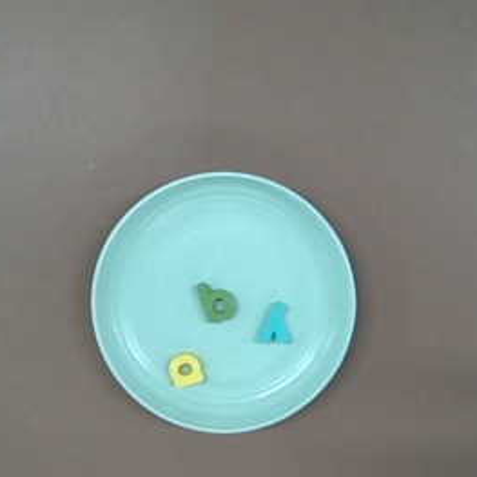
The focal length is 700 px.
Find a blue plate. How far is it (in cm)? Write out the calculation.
Pixel: (238, 234)
Opposite edges: (91, 302), (354, 302)
Size in pixels = 354 − 91 = 263 px
Physical size ≈ 19.8 cm
Distance from the camera = focal length × physical size / size in pixels = 700 × 19.8 / 263 = 52.7 cm
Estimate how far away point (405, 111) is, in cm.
52.9
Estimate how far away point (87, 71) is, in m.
0.53
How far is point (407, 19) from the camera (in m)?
0.52
